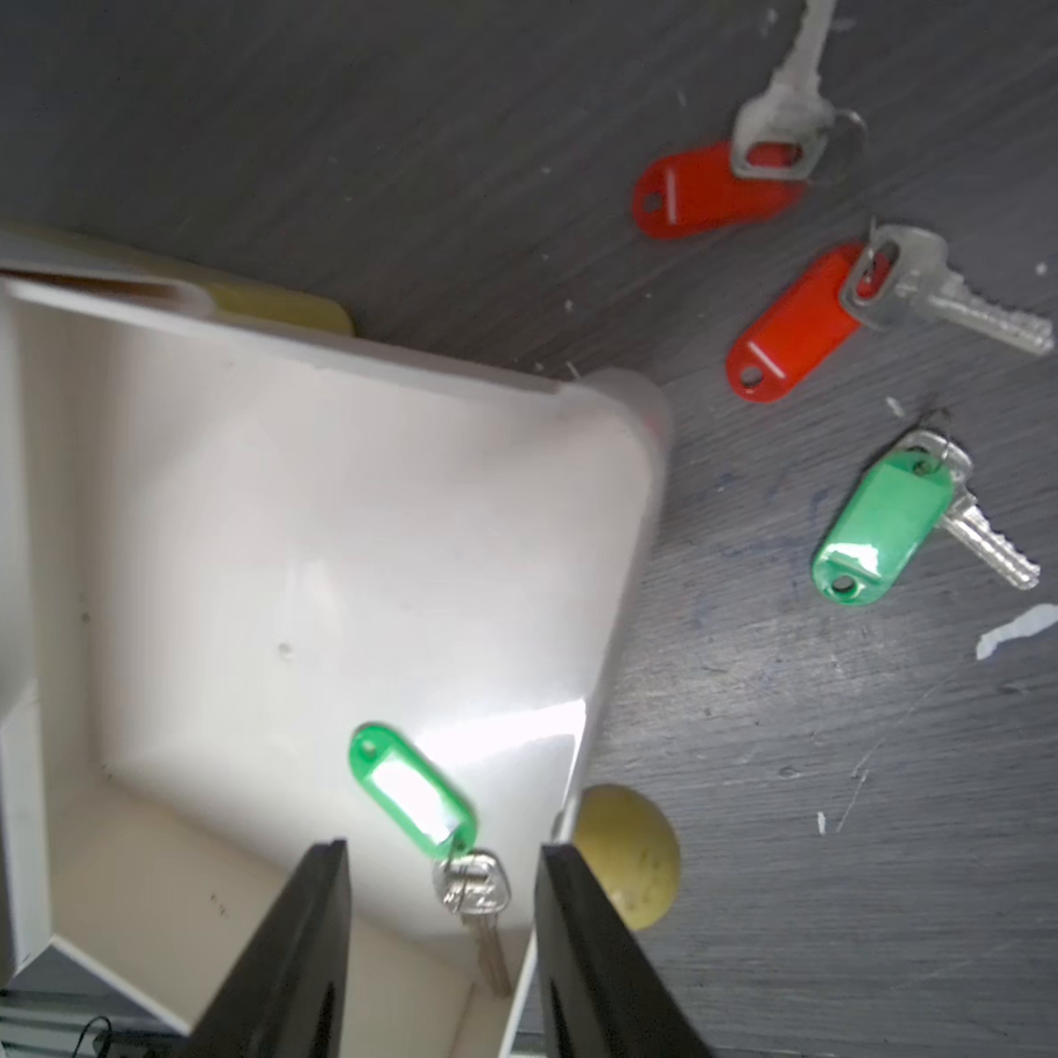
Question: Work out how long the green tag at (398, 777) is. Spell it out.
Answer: five centimetres

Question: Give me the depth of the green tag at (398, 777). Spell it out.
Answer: eighteen centimetres

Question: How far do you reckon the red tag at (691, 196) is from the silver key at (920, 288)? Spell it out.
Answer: seven centimetres

